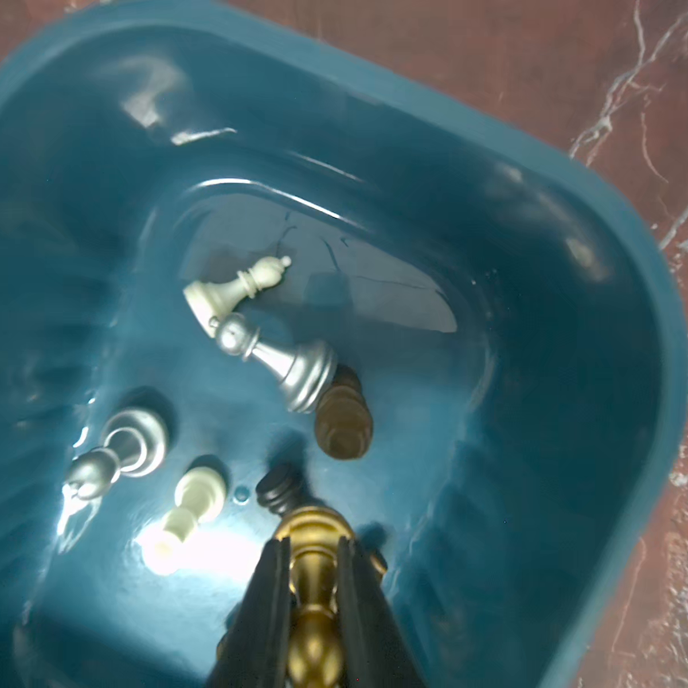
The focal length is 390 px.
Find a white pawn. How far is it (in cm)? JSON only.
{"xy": [214, 299], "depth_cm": 13.2}
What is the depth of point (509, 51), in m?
0.136
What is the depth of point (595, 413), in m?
0.095
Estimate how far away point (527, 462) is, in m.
0.115
